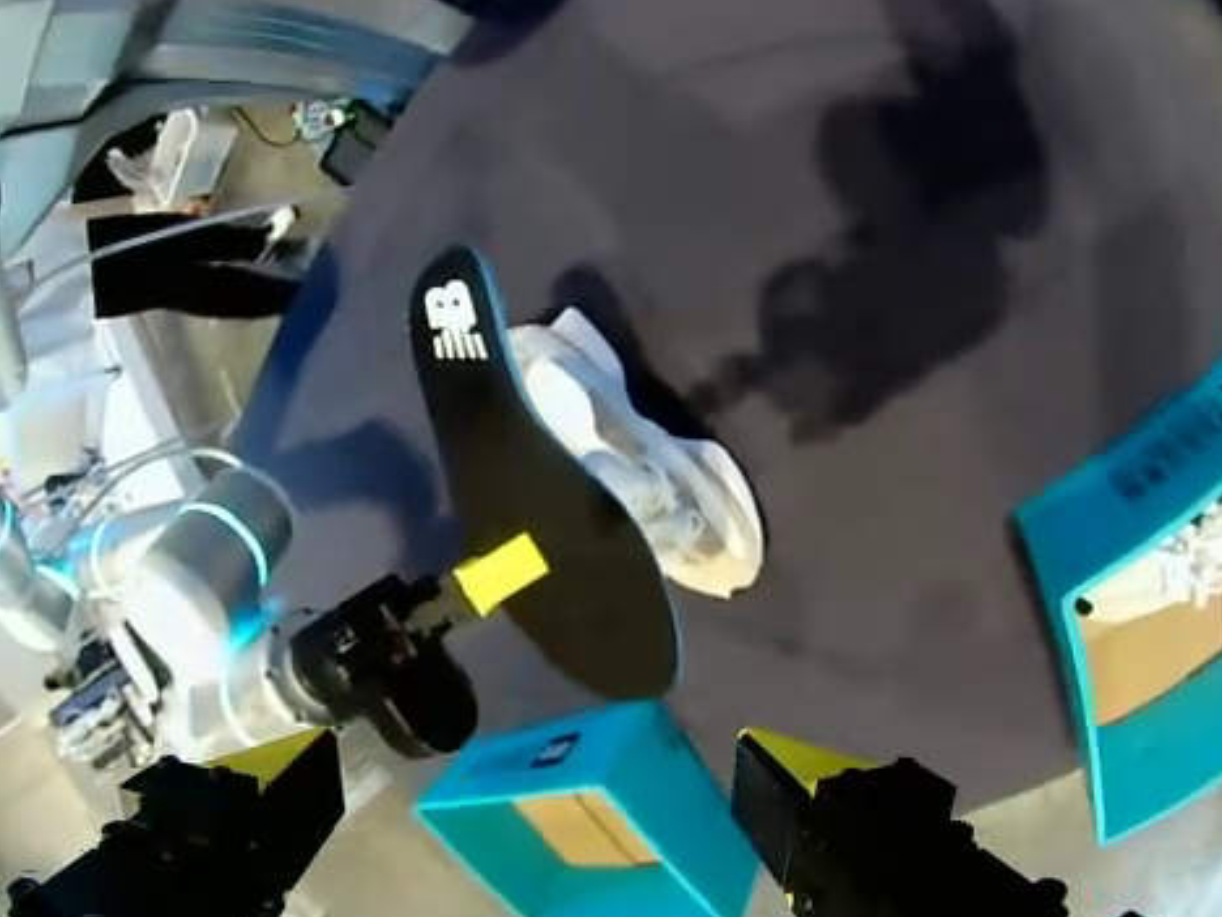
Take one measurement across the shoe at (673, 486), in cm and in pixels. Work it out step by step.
True size ≈ 25.6 cm
Endpoints: (545, 328), (751, 581)
Apparent size = √((751 − 545)² + (581 − 328)²) = 326 px
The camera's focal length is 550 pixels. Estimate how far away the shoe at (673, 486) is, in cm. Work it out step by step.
Distance = focal length × true size ÷ apparent size = 550 × 25.6 ÷ 326 = 43.2 cm
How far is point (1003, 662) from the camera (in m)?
0.362
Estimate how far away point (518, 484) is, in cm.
26.5
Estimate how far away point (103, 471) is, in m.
2.891
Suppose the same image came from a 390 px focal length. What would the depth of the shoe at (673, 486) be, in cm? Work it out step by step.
Distance = focal length × true size ÷ apparent size = 390 × 25.6 ÷ 326 = 30.6 cm
